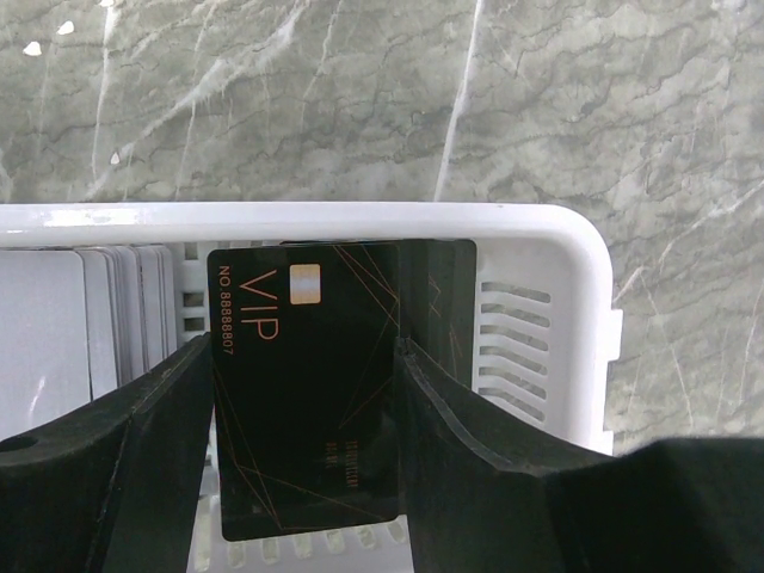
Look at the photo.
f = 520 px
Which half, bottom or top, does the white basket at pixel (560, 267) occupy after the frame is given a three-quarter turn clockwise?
top
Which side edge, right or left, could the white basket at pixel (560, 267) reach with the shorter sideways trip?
right
